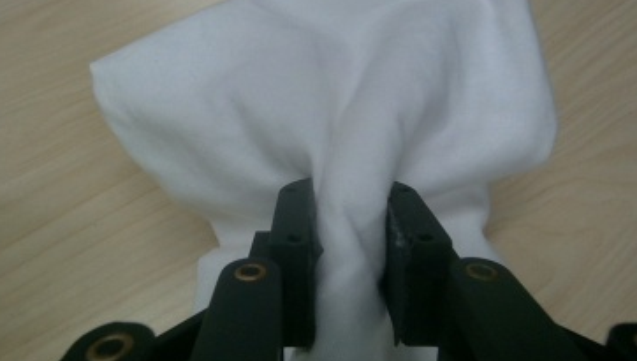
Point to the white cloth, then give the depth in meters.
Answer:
(347, 106), 0.120 meters

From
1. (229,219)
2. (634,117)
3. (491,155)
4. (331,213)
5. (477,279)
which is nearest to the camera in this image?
(477,279)

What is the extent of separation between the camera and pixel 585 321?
0.154 meters

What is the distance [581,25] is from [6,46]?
0.326 m

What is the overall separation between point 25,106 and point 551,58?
28.0cm

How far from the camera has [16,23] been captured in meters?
0.212

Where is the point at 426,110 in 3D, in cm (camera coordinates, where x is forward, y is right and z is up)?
(11.6, 3.2, 2.1)

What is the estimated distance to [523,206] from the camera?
0.576 ft

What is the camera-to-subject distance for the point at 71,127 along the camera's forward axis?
7.22 inches

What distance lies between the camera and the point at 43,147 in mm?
178

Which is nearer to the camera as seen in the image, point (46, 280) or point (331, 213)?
point (331, 213)

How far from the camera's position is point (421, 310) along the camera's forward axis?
0.261ft

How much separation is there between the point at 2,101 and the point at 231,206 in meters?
0.148

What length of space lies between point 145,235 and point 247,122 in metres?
0.080

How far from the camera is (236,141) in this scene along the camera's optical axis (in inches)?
4.69

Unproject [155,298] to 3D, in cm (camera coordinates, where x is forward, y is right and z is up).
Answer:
(15.1, -6.6, -4.8)

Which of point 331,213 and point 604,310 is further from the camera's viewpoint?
point 604,310

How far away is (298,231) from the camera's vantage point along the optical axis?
80 mm
